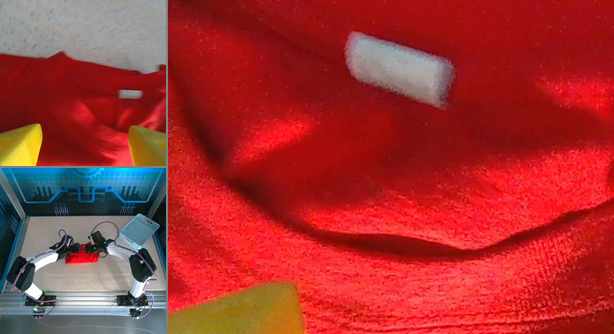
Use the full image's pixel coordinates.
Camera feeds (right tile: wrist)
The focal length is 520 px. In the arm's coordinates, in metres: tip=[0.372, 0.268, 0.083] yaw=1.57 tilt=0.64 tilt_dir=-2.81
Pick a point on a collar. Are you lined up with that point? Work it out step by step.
Collar: pixel (462, 283)
Spot straight below the gripper: (480, 286)
Offset right in the image ≈ -0.005 m
Offset up in the image ≈ 0.001 m
Image right, in the arm's axes = (cos(yaw), sin(yaw)) = (cos(1.57), sin(1.57)) = (0.001, 1.000)
Image up, in the arm's axes = (-sin(yaw), cos(yaw)) = (-1.000, 0.001)
Move = offset right × image right + offset up × image up = -0.005 × (0.001, 1.000) + 0.001 × (-1.000, 0.001) = (-0.001, -0.005) m
Goal = tip + move = (0.372, 0.268) + (-0.001, -0.005) = (0.371, 0.263) m
Length of the move = √((-0.001)² + (-0.005)²) = 0.005 m
Lined up (within 0.02 m)? 0.005 < 0.02, so yes
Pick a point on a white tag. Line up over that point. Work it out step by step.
White tag: pixel (399, 69)
Spot straight below the gripper: (480, 286)
Offset right in the image ≈ -0.018 m
Offset up in the image ≈ 0.050 m
Image right, in the arm's axes = (cos(yaw), sin(yaw)) = (cos(1.57), sin(1.57)) = (0.001, 1.000)
Image up, in the arm's axes = (-sin(yaw), cos(yaw)) = (-1.000, 0.001)
Move = offset right × image right + offset up × image up = -0.018 × (0.001, 1.000) + 0.050 × (-1.000, 0.001) = (-0.050, -0.018) m
Goal = tip + move = (0.372, 0.268) + (-0.050, -0.018) = (0.322, 0.250) m
Length of the move = √((-0.050)² + (-0.018)²) = 0.053 m
Already lined up (within 0.02 m)? 0.053 ≥ 0.02, so no
